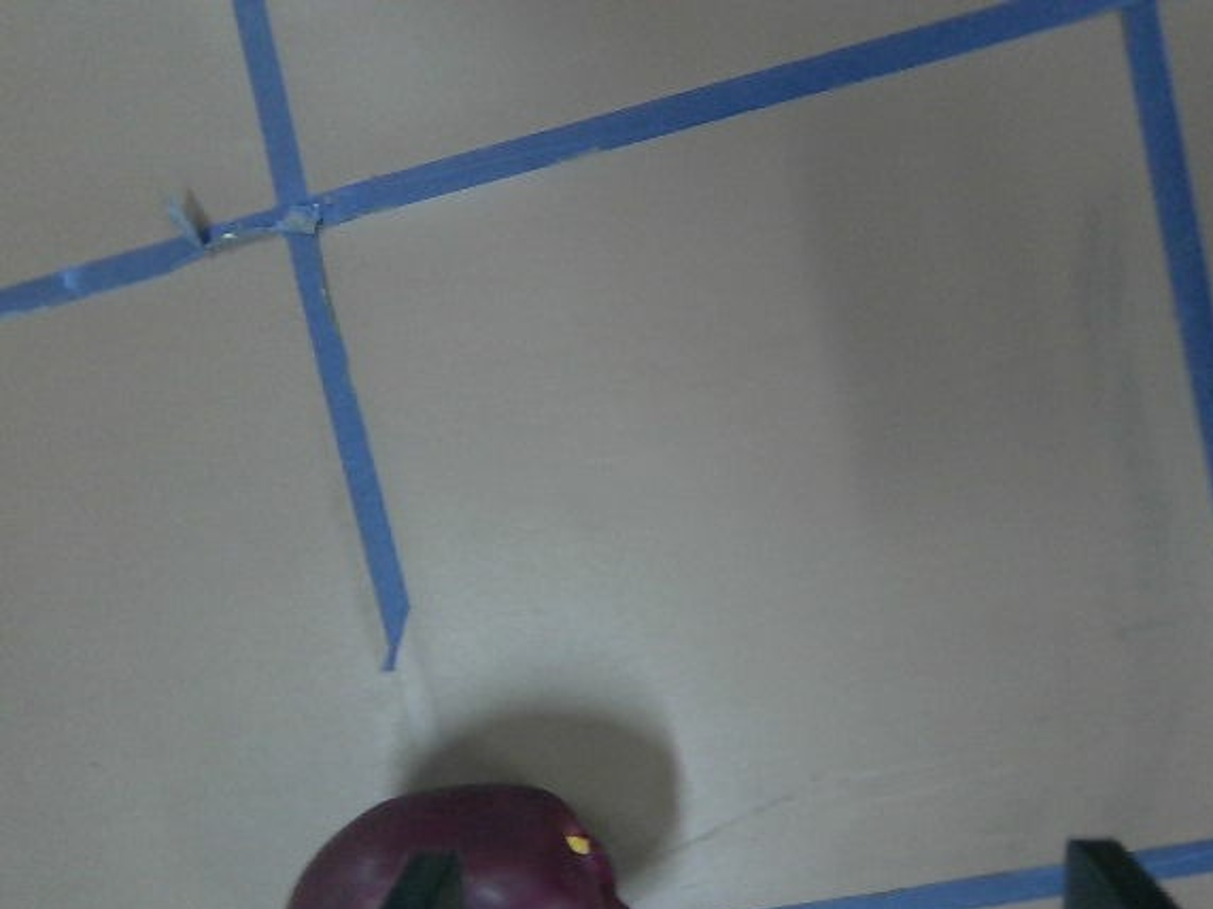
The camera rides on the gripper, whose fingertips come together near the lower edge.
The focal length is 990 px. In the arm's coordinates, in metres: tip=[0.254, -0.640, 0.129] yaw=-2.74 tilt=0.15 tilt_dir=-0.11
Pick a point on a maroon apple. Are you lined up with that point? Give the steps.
Maroon apple: pixel (523, 901)
Spot straight below the gripper: (785, 689)
Error right in the image: about -0.069 m
Error up in the image: about -0.048 m
Image right, in the arm's axes = (cos(yaw), sin(yaw)) = (cos(-2.74), sin(-2.74)) = (-0.920, -0.391)
Image up, in the arm's axes = (-sin(yaw), cos(yaw)) = (0.391, -0.920)
Move = error right * image right + error up * image up = -0.069 * (-0.920, -0.391) + (-0.048) * (0.391, -0.920) = (0.045, 0.071) m
Target = tip + move = (0.254, -0.640) + (0.045, 0.071) = (0.299, -0.569) m
Length of the move = sqrt(0.045^2 + 0.071^2) = 0.084 m
Lined up (within 0.02 m)? 0.084 >= 0.02, so no
